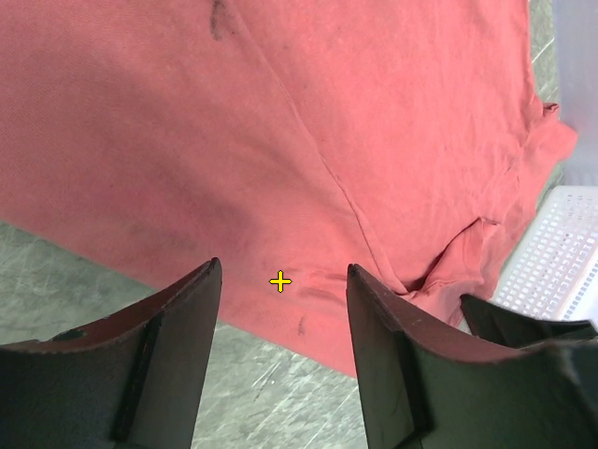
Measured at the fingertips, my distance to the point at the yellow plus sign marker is 105 mm.
